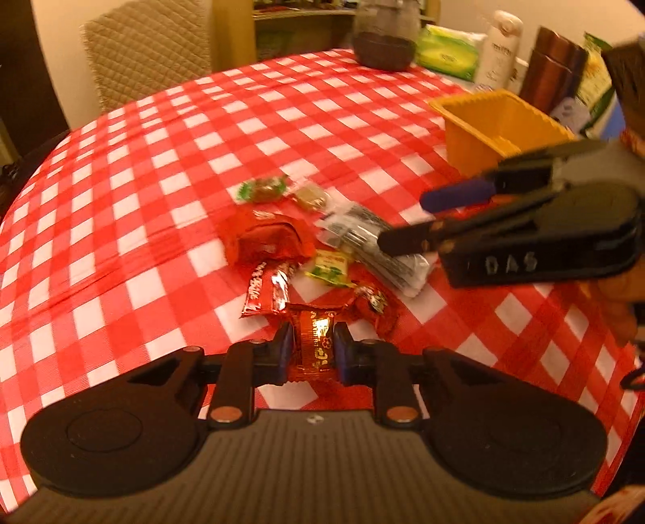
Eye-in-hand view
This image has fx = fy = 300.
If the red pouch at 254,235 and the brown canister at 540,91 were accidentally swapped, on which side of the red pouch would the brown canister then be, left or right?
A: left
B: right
A
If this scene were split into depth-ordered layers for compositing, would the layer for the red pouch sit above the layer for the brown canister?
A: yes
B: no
A
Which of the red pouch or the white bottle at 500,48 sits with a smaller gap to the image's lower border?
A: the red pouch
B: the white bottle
A
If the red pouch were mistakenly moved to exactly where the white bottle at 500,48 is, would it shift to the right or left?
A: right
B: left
A
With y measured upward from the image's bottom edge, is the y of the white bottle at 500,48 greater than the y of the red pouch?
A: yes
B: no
A
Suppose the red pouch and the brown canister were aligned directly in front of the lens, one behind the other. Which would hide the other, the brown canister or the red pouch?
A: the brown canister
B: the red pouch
B
